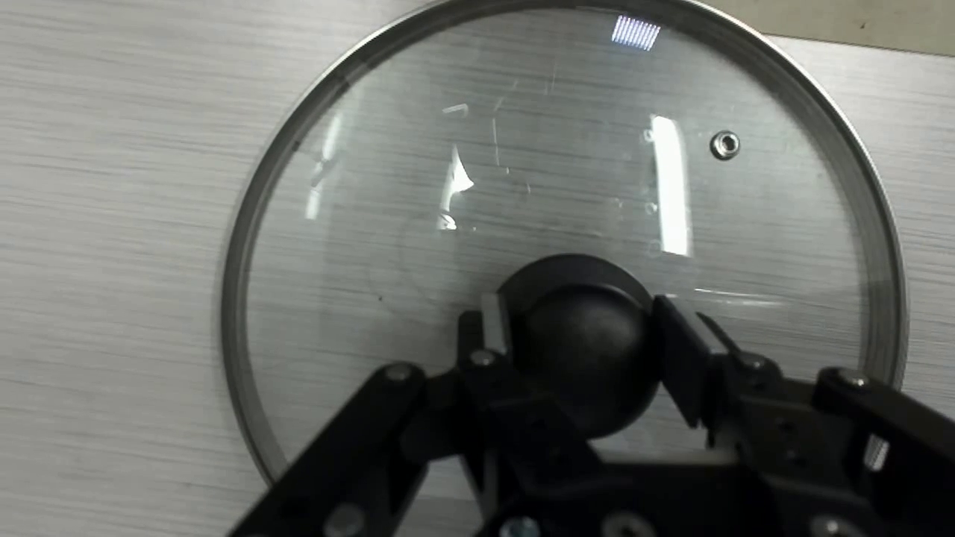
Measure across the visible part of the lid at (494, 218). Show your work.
Actual size ≈ 23.8 cm
Opposite edges: (226, 260), (869, 161)
Apparent size = √((869 - 226)² + (260 - 161)²) = 651 px
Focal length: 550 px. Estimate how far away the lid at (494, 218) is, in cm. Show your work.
Depth = focal length · actual size / apparent size = 550 · 23.8 / 651 = 20.1 cm
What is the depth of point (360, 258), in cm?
20.4
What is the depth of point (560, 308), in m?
0.16
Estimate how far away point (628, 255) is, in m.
0.20
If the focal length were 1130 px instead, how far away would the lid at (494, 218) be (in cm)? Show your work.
Depth = focal length · actual size / apparent size = 1130 · 23.8 / 651 = 41.3 cm
